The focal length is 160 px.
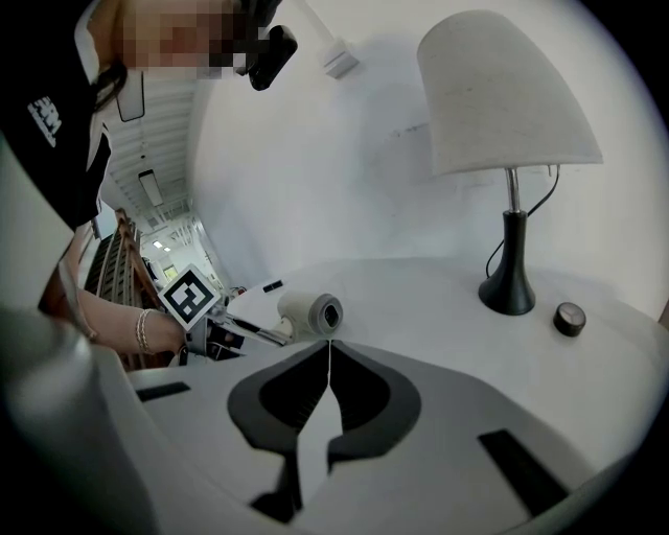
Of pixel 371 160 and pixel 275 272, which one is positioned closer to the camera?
pixel 371 160

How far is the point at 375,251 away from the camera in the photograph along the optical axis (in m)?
0.481

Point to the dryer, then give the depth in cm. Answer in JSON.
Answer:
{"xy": [310, 310], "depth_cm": 25.3}

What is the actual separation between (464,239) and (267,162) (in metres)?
0.770

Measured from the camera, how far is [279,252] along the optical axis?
2.905 feet

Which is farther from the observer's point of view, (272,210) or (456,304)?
(272,210)

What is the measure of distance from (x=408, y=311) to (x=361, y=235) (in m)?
0.291

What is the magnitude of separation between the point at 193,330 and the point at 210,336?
28 millimetres

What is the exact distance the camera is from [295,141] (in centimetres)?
46.2

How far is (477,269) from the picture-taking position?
0.866 ft

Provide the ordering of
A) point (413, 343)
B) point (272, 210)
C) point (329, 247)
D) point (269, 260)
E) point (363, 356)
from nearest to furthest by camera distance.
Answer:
point (363, 356) < point (413, 343) < point (329, 247) < point (272, 210) < point (269, 260)

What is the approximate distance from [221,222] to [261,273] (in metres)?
0.778

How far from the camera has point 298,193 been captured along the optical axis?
0.574 metres

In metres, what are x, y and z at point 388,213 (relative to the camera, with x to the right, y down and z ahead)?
(0.151, -0.133, 0.399)

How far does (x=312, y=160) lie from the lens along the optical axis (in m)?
0.464

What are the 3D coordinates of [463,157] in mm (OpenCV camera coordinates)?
(125, -101, 106)

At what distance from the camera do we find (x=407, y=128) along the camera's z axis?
0.265 meters

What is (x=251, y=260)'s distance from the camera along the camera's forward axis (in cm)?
128.4
